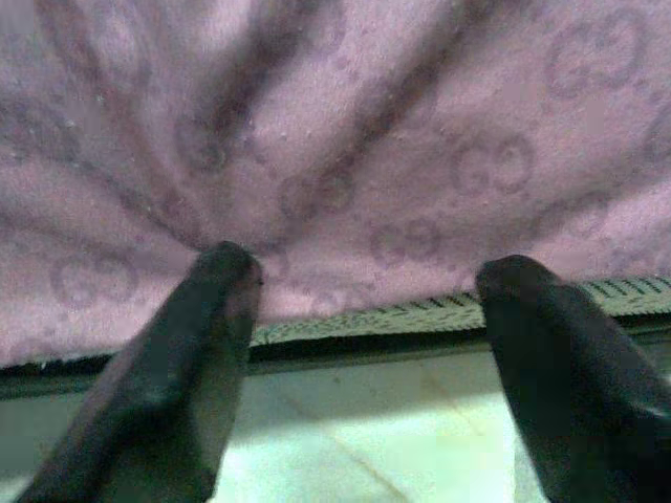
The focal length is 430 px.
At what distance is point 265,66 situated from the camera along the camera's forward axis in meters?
0.078

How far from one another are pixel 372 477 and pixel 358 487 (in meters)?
0.019

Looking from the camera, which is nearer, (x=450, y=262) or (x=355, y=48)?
(x=355, y=48)

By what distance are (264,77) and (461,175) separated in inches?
1.89

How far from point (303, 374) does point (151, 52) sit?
1.439 ft

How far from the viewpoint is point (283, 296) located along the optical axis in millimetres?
110

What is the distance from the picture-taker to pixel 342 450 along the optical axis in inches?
17.99

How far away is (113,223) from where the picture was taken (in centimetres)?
9.6

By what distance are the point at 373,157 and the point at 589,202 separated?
56mm

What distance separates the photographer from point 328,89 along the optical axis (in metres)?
0.087

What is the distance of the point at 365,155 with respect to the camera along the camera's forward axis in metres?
0.091

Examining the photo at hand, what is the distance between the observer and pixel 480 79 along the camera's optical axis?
0.281ft

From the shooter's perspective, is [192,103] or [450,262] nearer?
[192,103]

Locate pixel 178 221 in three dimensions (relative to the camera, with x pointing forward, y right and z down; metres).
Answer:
(0.100, -0.037, -0.006)

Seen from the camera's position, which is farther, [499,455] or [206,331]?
[499,455]

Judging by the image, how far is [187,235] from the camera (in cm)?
10.1

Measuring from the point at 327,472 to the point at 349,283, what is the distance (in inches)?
16.04

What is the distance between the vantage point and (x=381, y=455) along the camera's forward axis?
461 millimetres

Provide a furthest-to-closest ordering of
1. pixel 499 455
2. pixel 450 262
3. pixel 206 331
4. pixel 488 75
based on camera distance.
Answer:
pixel 499 455 → pixel 450 262 → pixel 488 75 → pixel 206 331

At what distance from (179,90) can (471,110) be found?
0.058 meters

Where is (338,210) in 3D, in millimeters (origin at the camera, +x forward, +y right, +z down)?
(101, 0, -9)

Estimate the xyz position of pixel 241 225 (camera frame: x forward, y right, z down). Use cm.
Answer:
(10.2, -2.3, -0.5)

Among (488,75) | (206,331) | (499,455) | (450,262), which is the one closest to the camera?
(206,331)
